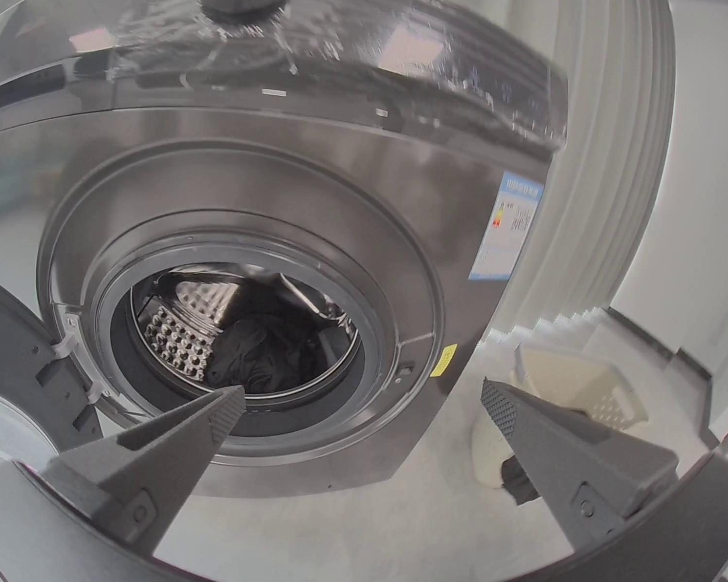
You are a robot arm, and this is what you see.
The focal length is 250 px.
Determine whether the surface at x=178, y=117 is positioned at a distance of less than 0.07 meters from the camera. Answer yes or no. no
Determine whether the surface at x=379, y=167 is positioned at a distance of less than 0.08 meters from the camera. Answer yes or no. no
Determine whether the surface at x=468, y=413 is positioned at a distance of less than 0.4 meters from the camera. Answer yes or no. no
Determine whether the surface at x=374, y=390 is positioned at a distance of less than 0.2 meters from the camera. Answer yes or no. no
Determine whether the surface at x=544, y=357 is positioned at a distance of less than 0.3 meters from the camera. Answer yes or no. no
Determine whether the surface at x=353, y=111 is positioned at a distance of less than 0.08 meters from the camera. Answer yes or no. no
